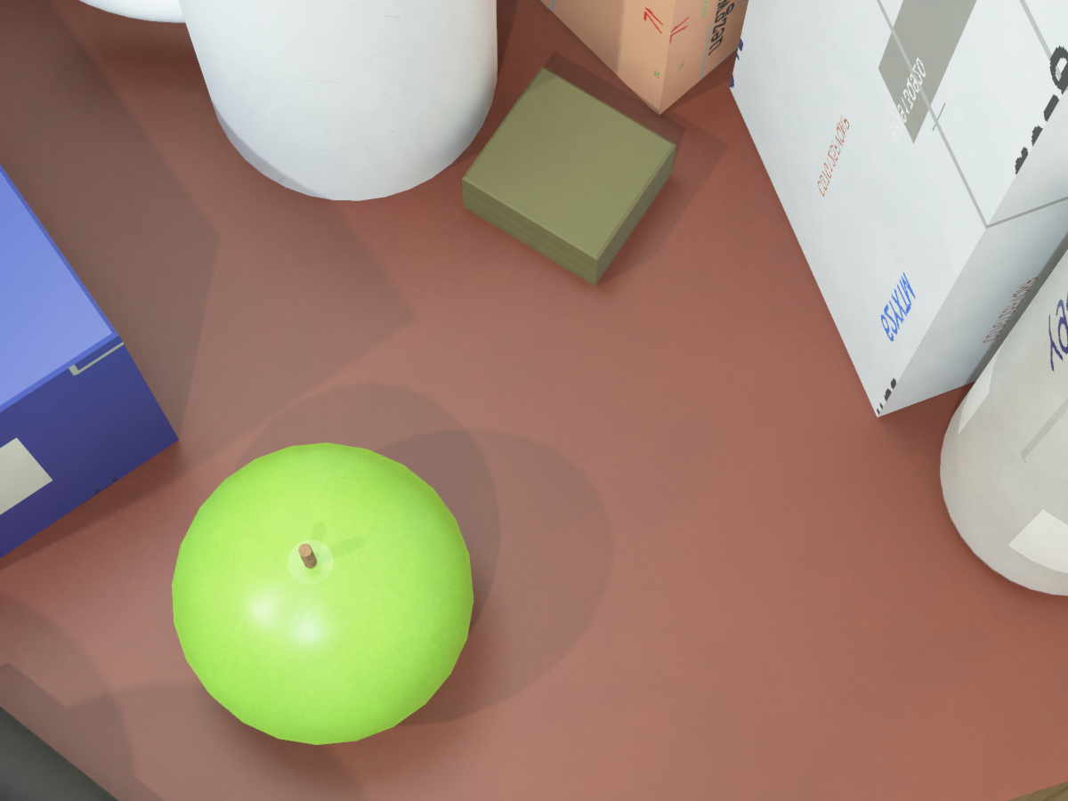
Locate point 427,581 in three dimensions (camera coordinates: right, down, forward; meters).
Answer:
(-0.020, 0.035, 0.393)

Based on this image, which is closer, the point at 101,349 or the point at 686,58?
the point at 101,349

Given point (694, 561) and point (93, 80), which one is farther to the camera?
point (93, 80)

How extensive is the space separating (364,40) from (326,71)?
14mm

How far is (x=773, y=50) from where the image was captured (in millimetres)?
430

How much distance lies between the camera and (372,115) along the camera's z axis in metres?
0.426

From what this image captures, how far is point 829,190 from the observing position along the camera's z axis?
42.7cm

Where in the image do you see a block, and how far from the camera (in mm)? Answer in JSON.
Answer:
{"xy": [568, 175], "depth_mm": 450}

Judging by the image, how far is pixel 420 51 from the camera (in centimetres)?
40.9

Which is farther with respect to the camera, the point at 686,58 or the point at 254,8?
the point at 686,58

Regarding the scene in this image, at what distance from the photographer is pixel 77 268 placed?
1.515ft

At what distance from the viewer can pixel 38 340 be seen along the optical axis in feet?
1.250

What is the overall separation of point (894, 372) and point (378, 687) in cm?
12.6

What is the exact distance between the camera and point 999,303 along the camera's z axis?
0.398 metres

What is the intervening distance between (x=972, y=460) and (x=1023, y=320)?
44mm

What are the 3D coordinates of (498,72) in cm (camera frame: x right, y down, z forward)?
(-0.8, -7.6, 47.7)

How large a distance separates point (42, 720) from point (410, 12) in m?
0.167

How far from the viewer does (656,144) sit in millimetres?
452
